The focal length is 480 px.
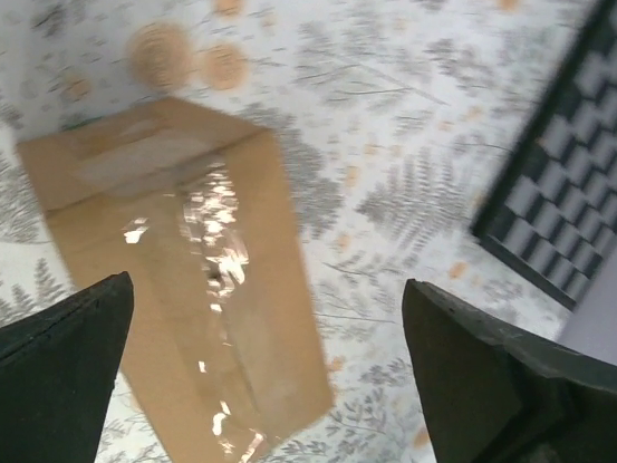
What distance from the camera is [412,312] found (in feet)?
0.48

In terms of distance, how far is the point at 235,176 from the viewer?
0.19m

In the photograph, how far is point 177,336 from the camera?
0.668 feet

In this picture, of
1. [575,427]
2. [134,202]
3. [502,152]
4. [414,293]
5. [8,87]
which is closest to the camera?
[575,427]

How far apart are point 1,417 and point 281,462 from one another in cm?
45.0

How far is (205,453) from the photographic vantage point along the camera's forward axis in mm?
239

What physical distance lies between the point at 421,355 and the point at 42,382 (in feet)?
0.32

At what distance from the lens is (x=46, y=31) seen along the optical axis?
0.775ft

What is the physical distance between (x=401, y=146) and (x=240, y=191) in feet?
0.83

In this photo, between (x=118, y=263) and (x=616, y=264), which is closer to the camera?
(x=118, y=263)

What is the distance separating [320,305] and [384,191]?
11.5 cm

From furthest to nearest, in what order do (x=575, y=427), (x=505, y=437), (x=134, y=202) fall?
(x=134, y=202)
(x=505, y=437)
(x=575, y=427)

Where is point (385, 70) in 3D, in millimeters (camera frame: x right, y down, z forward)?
(59, -125, 379)

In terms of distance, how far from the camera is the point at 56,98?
0.25 meters

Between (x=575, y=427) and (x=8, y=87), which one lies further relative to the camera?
(x=8, y=87)

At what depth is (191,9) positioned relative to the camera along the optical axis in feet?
0.90

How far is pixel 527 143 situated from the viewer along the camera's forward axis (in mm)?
511

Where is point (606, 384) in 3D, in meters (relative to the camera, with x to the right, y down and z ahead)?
(0.043, 0.022, 0.072)

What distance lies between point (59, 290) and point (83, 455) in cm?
20.4

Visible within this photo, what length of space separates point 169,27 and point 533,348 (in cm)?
25.8

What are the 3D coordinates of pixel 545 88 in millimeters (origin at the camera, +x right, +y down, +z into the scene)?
(244, -148, 514)

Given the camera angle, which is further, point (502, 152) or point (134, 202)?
point (502, 152)

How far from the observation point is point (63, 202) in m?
0.16
